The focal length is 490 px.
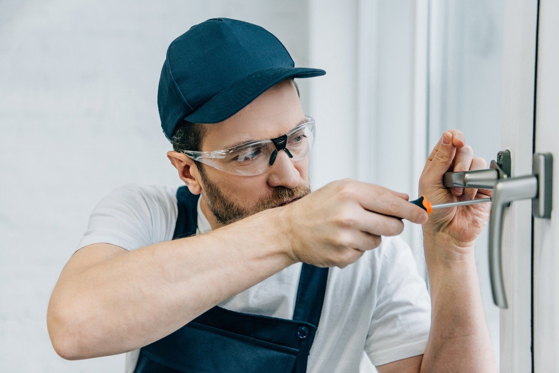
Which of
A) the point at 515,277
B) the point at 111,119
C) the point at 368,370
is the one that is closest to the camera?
the point at 515,277

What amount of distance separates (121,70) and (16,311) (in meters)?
1.13

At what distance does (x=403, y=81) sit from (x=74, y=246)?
1.50 meters

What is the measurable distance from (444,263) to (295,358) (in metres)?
0.45

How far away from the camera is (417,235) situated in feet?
5.32

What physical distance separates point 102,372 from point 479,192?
1837 millimetres

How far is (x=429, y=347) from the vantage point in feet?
3.46

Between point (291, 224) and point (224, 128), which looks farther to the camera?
point (224, 128)

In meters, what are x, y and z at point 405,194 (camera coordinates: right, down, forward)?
(0.19, 0.01, 0.74)

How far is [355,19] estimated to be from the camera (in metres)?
1.89

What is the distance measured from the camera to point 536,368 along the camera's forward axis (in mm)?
580

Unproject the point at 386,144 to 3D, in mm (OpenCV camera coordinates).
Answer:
(389, -151, 1772)

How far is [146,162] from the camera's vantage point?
2.07 m

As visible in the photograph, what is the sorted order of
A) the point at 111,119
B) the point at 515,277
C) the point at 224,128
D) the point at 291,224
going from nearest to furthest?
1. the point at 515,277
2. the point at 291,224
3. the point at 224,128
4. the point at 111,119

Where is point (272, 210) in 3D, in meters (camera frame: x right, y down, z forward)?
(-0.01, 0.04, 0.83)

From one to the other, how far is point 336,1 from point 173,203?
1043 mm

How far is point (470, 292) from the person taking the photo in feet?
3.19

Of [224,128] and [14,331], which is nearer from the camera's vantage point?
[224,128]

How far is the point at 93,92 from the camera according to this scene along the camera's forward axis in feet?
6.60

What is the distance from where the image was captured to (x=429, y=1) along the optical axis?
4.72 ft

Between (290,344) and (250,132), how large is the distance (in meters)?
0.52

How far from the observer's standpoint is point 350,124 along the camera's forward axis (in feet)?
6.43

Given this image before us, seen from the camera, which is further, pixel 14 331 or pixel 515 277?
pixel 14 331
